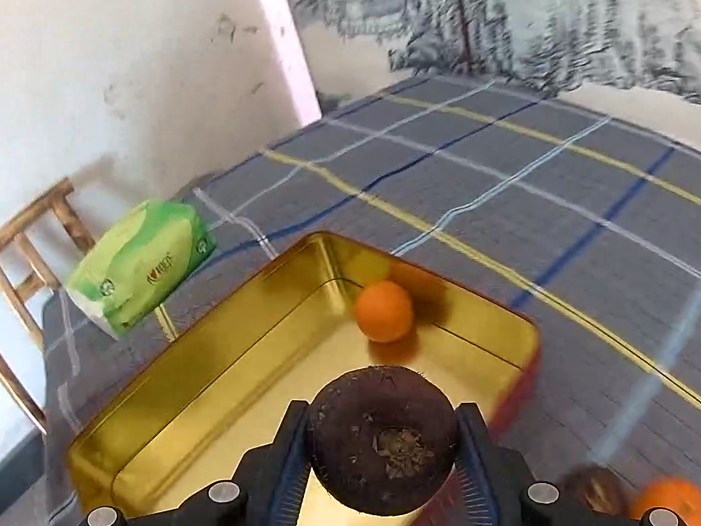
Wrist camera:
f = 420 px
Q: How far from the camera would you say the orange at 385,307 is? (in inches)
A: 9.9 inches
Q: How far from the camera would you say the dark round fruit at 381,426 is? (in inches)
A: 4.1 inches
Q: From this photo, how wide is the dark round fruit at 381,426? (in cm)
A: 3.9 centimeters
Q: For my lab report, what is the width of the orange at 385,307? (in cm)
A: 3.6 centimeters
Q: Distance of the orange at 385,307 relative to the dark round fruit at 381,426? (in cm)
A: 15.1 centimeters
